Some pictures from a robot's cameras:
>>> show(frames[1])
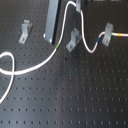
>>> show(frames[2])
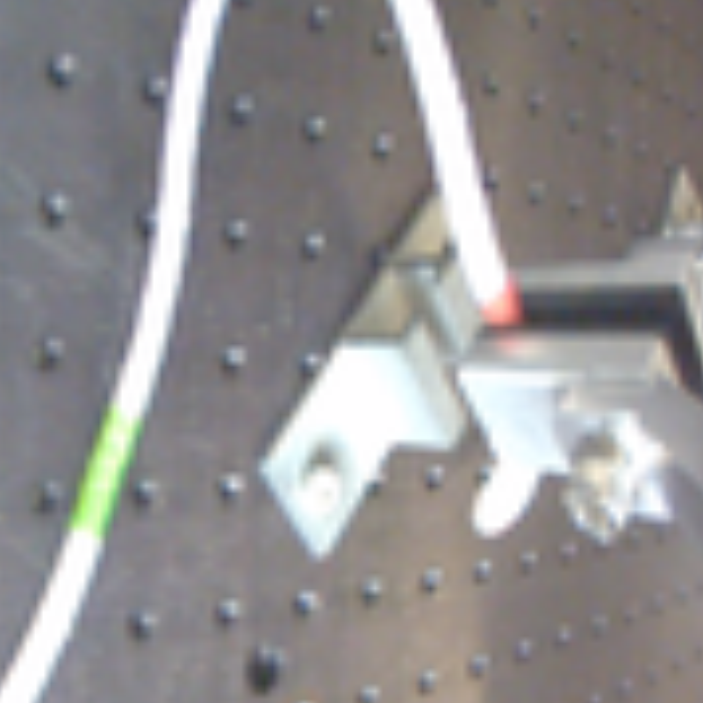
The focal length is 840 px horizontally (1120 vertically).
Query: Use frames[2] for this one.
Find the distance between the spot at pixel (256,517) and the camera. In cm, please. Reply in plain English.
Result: From the lens, the spot at pixel (256,517) is about 22.1 cm away.
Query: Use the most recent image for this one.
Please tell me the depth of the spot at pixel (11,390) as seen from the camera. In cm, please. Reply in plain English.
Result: From the lens, the spot at pixel (11,390) is about 18.0 cm away.
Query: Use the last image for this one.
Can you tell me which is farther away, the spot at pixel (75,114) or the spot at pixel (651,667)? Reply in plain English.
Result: Checking the spot at pixel (75,114) against the spot at pixel (651,667), the farther from the camera turns out to be the spot at pixel (651,667).
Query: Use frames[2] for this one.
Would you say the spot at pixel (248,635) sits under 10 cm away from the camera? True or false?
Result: False
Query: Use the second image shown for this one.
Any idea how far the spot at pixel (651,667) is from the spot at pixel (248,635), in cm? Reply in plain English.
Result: The direct distance between the spot at pixel (651,667) and the spot at pixel (248,635) works out to 21.2 cm.
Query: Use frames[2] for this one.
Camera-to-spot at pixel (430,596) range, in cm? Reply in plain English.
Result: The estimated depth of the spot at pixel (430,596) from the camera is 26.2 cm.
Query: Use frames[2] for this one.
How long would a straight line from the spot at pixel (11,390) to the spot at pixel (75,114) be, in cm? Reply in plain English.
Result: In the real scene, the spot at pixel (11,390) and the spot at pixel (75,114) are separated by 5.1 cm, point to point.
